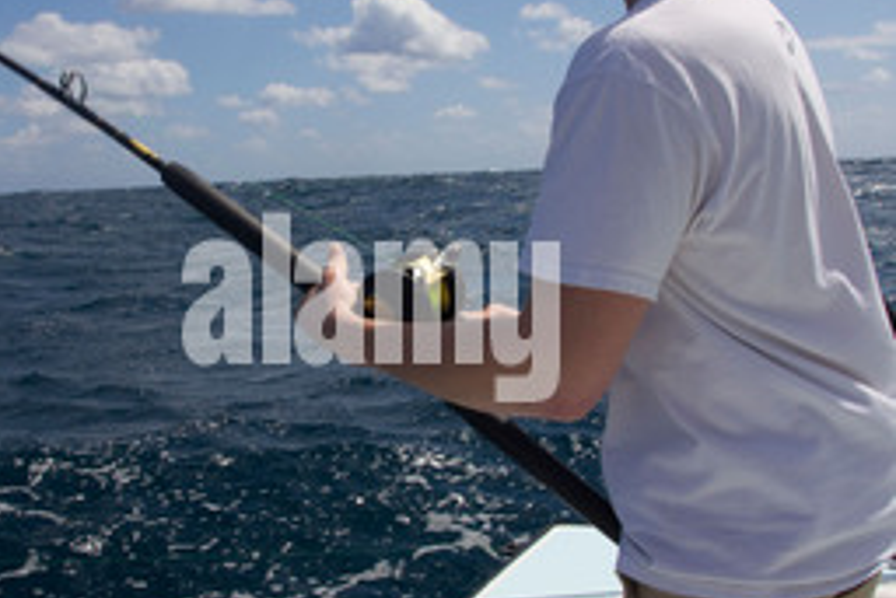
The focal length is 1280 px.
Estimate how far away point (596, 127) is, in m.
1.16
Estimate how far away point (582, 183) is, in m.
1.16
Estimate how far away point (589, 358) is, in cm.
119.2
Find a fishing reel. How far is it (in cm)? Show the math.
Location: (414, 292)
Endpoints: (362, 302), (460, 281)
Span in the image = √((460 − 362)² + (302 − 281)²) = 100 px
True span ≈ 12.4 cm
Distance from the camera = focal length × true span ÷ span in the image = 1280 × 12.4 ÷ 100 = 158.7 cm
